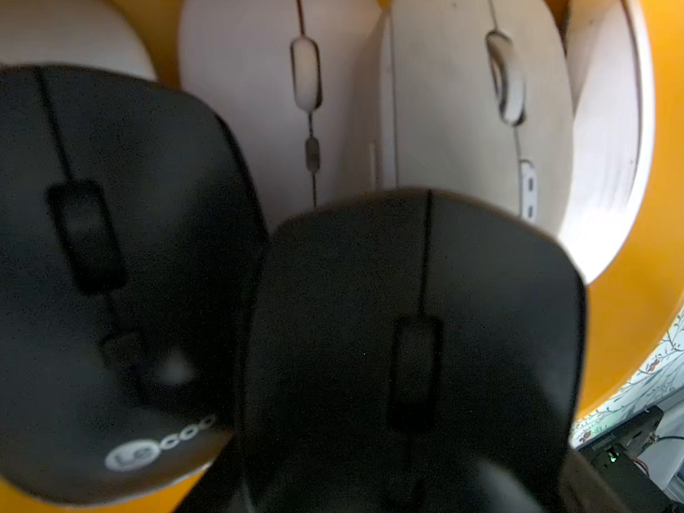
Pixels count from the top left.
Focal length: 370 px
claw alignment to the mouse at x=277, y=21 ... 2.6 cm left and 8.7 cm up
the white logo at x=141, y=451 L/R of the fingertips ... Left
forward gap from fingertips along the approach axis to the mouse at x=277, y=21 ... 3.3 cm
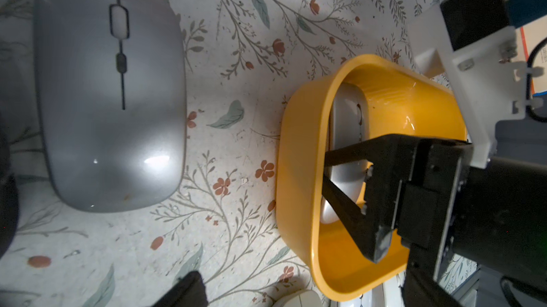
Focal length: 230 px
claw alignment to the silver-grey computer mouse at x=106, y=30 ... 8.9 cm left and 8.8 cm up
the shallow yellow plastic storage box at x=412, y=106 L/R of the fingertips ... Right
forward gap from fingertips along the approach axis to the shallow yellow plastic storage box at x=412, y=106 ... 21.0 cm
